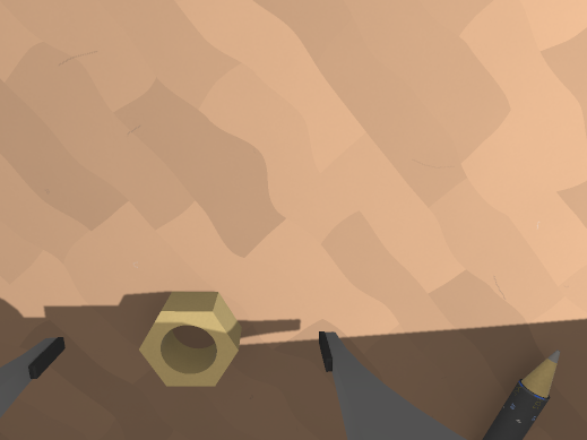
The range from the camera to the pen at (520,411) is 13 centimetres.
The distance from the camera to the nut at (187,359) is 12 centimetres.
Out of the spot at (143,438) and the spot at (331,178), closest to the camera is the spot at (331,178).
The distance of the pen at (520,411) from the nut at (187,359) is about 11 centimetres.
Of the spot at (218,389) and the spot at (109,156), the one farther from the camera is the spot at (218,389).
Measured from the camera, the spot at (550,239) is 13 centimetres away.
